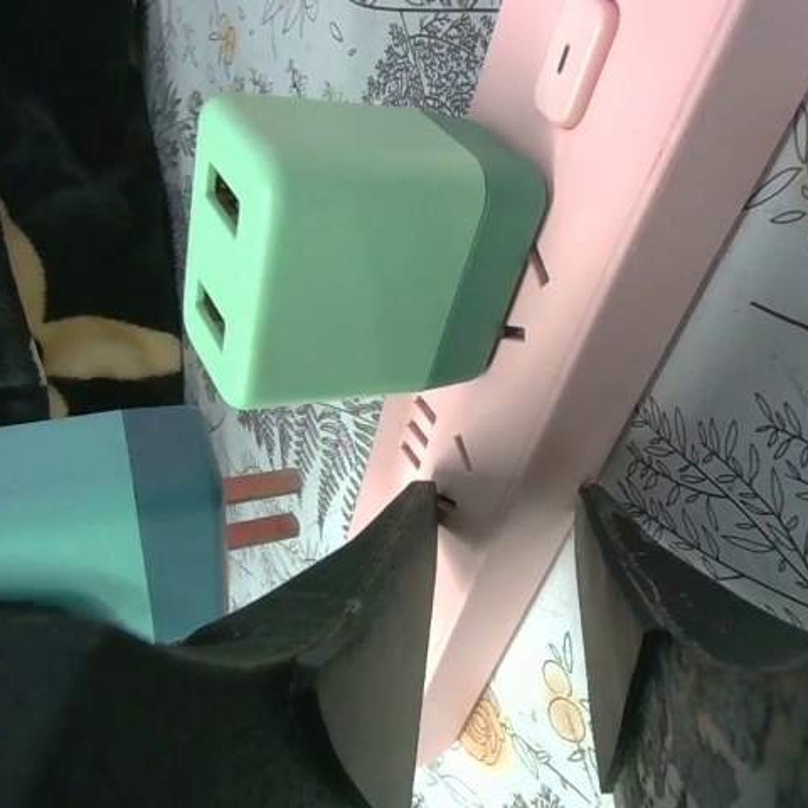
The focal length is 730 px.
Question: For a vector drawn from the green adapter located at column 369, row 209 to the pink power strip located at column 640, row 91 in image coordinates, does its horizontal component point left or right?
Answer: Right.

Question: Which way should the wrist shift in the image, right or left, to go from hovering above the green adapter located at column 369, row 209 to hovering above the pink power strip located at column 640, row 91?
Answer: Right.

